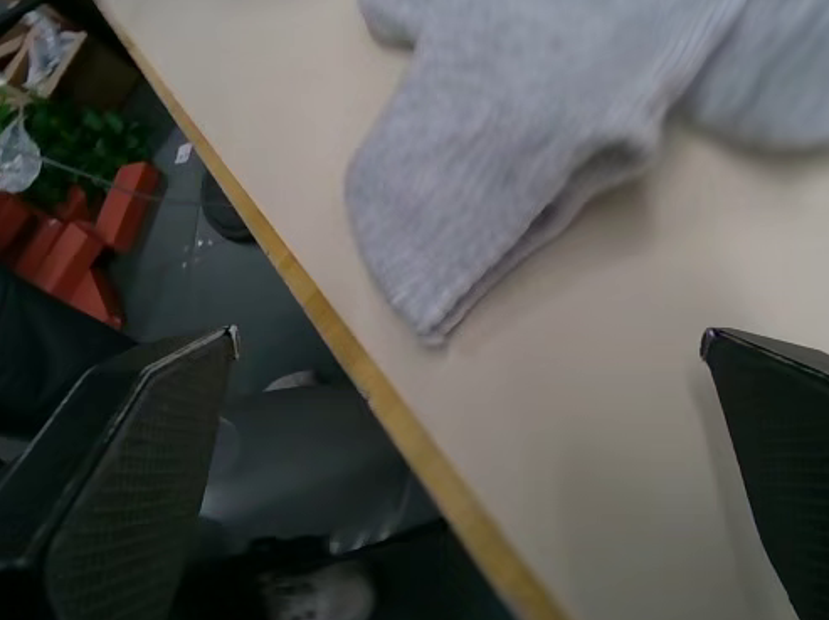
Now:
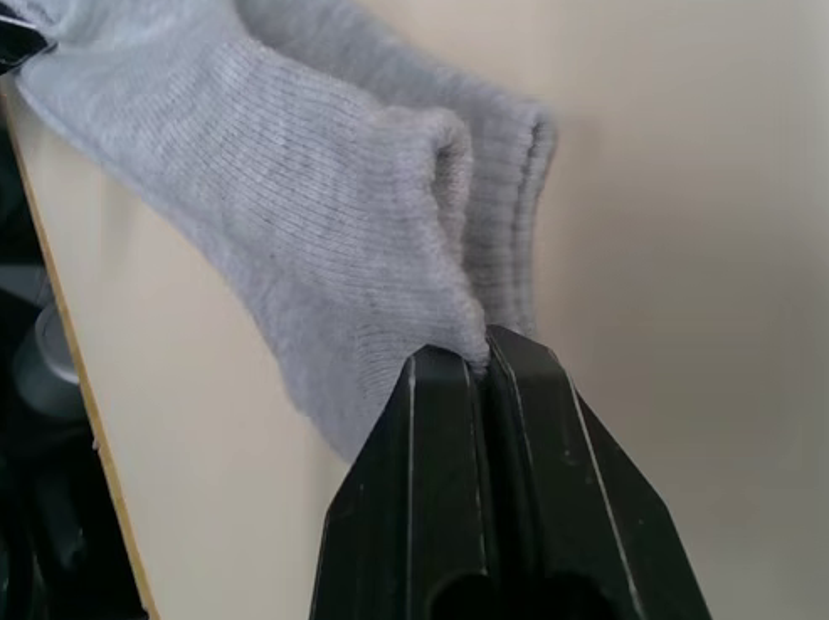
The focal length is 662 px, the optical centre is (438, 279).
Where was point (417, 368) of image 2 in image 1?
on the gripper
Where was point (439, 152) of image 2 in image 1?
moved
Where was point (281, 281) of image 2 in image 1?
moved
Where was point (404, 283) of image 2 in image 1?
moved
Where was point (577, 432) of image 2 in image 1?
on the gripper
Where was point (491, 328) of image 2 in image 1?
on the gripper
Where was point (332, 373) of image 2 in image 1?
moved
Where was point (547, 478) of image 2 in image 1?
on the gripper
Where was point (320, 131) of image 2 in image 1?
moved
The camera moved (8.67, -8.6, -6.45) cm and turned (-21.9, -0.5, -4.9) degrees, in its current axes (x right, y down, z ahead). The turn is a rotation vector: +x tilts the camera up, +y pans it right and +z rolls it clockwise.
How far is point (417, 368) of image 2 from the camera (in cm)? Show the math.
Same point in image 1: it moves with the camera, so can't triangulate
Estimated depth ≈ 7.8 cm
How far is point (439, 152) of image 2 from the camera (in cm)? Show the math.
Same point in image 1: it moved, so can't triangulate
Estimated depth ≈ 9.5 cm
